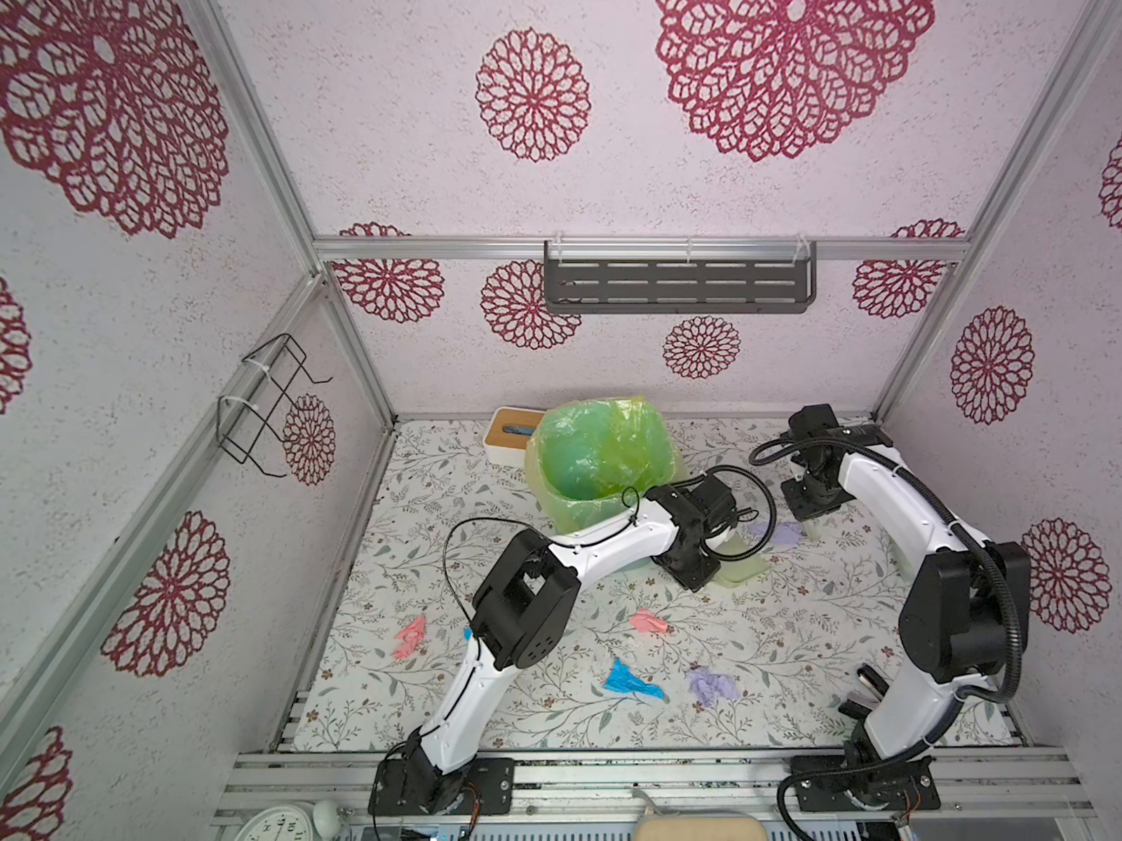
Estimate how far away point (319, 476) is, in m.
1.005
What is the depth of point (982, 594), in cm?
53.5
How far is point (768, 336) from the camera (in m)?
1.123
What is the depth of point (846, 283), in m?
1.024
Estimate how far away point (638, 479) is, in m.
0.986
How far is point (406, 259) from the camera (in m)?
0.971
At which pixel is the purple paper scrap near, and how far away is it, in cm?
(708, 685), 83.7 cm
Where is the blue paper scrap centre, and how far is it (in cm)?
(620, 677), 85.9 cm
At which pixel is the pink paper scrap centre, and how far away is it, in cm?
(644, 620), 90.6 cm
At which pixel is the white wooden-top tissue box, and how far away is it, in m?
(508, 432), 1.133 m
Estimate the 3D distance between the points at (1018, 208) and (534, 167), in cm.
80.2
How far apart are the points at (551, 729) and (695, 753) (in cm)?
22.2
